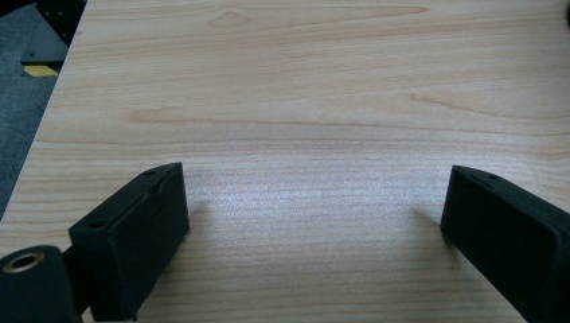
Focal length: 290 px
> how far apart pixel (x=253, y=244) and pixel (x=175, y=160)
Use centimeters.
They're about 4.4 cm apart.
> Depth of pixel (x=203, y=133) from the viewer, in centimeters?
11.5 cm or so.
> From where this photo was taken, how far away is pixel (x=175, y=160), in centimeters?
Roughly 10.9 cm from the viewpoint.
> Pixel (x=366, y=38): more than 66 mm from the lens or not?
yes
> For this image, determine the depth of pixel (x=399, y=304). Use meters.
Roughly 0.087 m.
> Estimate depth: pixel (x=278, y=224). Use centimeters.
Maybe 9.8 cm.
